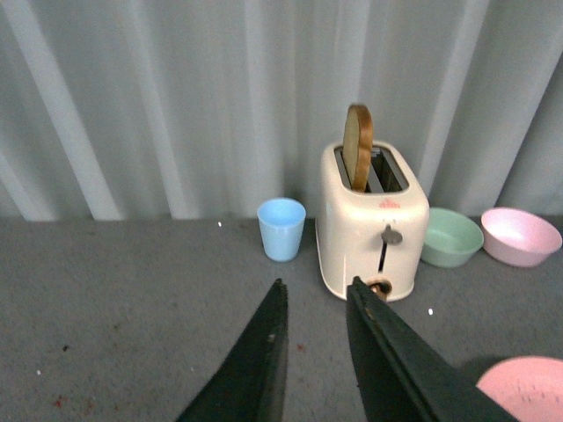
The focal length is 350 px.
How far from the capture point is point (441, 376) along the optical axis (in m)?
0.06

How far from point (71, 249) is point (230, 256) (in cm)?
29.1

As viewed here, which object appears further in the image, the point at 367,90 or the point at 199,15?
the point at 367,90

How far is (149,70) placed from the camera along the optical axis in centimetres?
51.7

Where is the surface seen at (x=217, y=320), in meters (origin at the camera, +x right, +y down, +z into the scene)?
(-0.089, 0.146, 0.491)

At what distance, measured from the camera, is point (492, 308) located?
19.86 inches

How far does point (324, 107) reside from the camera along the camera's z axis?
1.916ft

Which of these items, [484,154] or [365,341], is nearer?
[365,341]

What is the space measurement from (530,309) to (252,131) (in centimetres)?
50.0

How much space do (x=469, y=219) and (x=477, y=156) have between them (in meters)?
0.11

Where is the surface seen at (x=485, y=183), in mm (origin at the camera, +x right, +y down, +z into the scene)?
(373, -60, 637)

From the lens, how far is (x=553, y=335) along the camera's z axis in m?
0.47

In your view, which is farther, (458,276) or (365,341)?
(458,276)

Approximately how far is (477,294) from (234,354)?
55.7cm

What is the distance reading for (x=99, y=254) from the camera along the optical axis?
0.61 m

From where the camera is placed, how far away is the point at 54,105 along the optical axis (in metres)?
0.55

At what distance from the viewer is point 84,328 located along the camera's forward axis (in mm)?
480

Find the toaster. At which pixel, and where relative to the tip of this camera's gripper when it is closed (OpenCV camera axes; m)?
(373, 220), offset (0.102, -0.016, 0.322)
